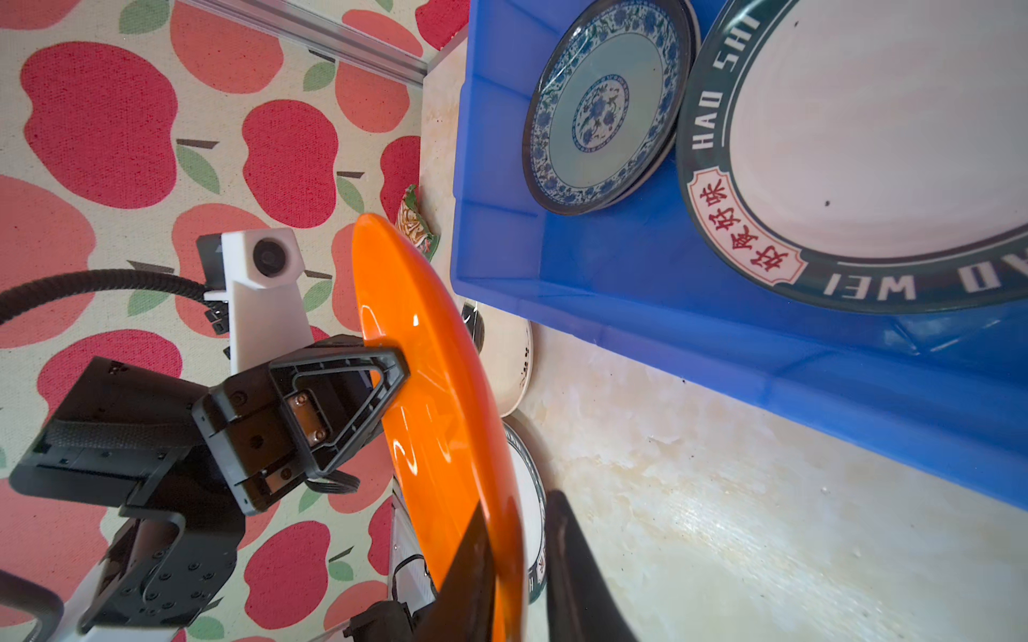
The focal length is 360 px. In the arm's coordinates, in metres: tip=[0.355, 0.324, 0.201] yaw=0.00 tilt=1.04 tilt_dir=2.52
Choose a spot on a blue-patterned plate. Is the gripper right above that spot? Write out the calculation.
Blue-patterned plate: at (612, 83)
Where the gripper would land: (779, 412)
Error right in the image ≈ -0.089 m
Error up in the image ≈ 0.218 m
Image right, in the arm's axes = (cos(yaw), sin(yaw)) = (cos(0.00), sin(0.00)) = (1.000, 0.000)
Image up, in the arm's axes = (-sin(yaw), cos(yaw)) = (0.000, 1.000)
Move = error right × image right + error up × image up = -0.089 × (1.000, 0.000) + 0.218 × (0.000, 1.000) = (-0.089, 0.218) m
Goal = tip + move = (0.355, 0.324) + (-0.089, 0.218) = (0.266, 0.542) m
Length of the move = √((-0.089)² + 0.218²) = 0.235 m
Lined up (within 0.02 m)? 0.235 ≥ 0.02, so no
